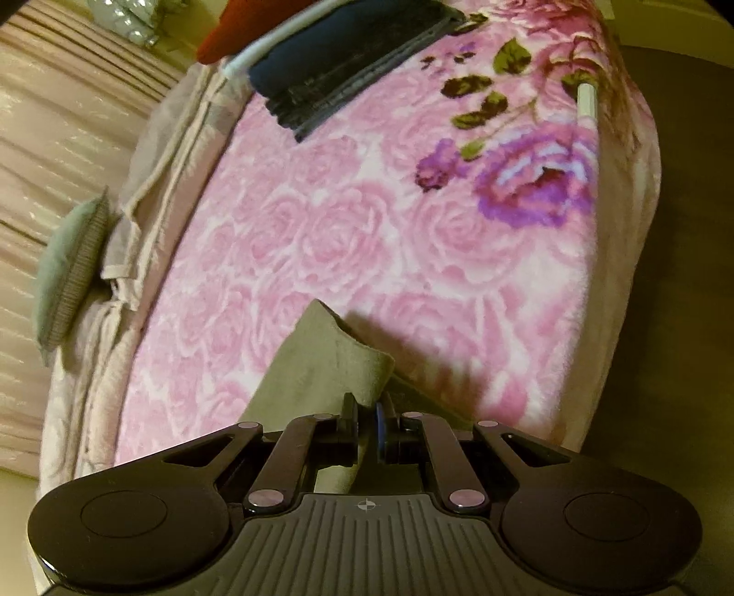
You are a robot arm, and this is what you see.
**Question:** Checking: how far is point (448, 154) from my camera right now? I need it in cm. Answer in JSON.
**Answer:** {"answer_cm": 27.1}

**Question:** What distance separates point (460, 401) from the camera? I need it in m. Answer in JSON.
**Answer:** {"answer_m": 0.203}

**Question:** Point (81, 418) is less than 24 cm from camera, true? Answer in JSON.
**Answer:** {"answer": false}

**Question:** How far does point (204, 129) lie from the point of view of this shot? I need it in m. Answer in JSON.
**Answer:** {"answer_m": 0.646}

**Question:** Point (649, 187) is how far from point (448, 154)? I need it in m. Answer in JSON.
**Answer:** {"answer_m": 0.278}

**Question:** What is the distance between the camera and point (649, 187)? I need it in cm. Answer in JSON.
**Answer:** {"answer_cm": 29.3}

